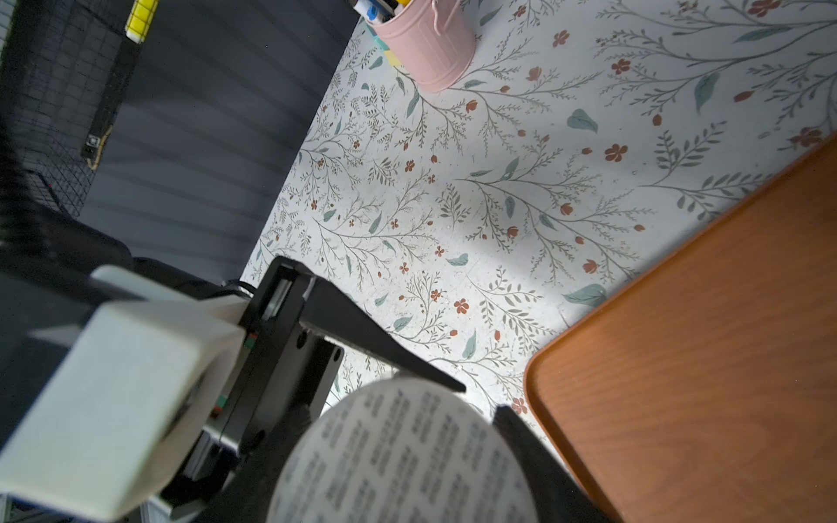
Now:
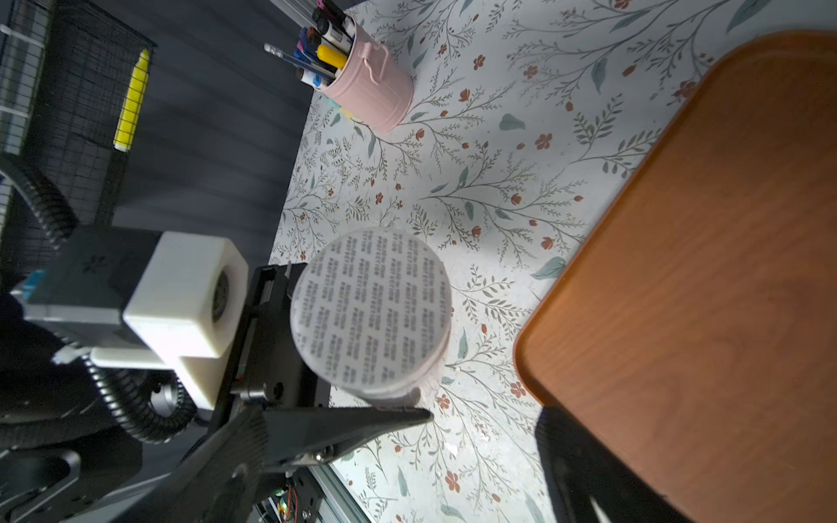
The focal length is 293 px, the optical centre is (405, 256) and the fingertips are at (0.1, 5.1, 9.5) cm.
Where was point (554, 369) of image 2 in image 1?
[564, 397]
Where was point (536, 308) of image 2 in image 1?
[561, 332]
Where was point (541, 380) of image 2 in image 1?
[547, 404]
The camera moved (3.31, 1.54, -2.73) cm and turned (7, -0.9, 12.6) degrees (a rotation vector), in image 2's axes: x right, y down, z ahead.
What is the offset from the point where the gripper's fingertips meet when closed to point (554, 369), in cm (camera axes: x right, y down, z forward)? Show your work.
In image 1: (564, 397)
Lens distortion: small
Without the rotation = (564, 397) rotated by (-7, 0.9, -12.6) degrees = (613, 403)
Shift in x = 613 - 554 = 59 px
Pixels from centre = 613 - 405 = 208 px
Depth = (focal length · move right - pixels from centre · move ahead) / shift = (293 · 3.31 - 208 · (-2.73)) / 59 = (969.83 - (-567.84)) / 59 = 1537.67 / 59 = 26.1 cm
Right of the camera ≈ 13.3 cm
Down from the camera ≈ 9.4 cm
Offset = (right, down, depth) - fingertips = (13.3, 9.4, 26.1) - (0.1, 5.1, 9.5) = (13.2, 4.3, 16.6) cm
Would closing now pinch that exact spot? no
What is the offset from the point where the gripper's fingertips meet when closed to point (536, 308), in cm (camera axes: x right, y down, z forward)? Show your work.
In image 1: (561, 332)
Lens distortion: small
Without the rotation = (561, 332) rotated by (-7, 0.9, -12.6) degrees = (590, 334)
Shift in x = 590 - 536 = 54 px
Pixels from centre = 590 - 405 = 185 px
Depth = (focal length · move right - pixels from centre · move ahead) / shift = (293 · 3.31 - 185 · (-2.73)) / 54 = (969.83 - (-505.05)) / 54 = 1474.88 / 54 = 27.3 cm
Right of the camera ≈ 12.3 cm
Down from the camera ≈ 4.5 cm
Offset = (right, down, depth) - fingertips = (12.3, 4.5, 27.3) - (0.1, 5.1, 9.5) = (12.2, -0.6, 17.8) cm
Would closing now pinch that exact spot? no
